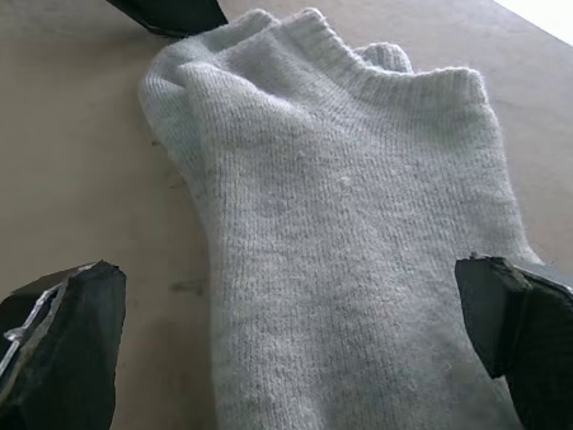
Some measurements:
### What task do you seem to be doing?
I seem to be reaching to pick up or fold a knitted item lying on the surface.

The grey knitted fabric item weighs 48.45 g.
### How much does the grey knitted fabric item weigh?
The grey knitted fabric item weighs 48.45 g.

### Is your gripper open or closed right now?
It is open.

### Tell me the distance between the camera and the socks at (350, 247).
0.119 m

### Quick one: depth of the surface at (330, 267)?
0.115 m

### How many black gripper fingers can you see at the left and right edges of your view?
There are two, one on each side.

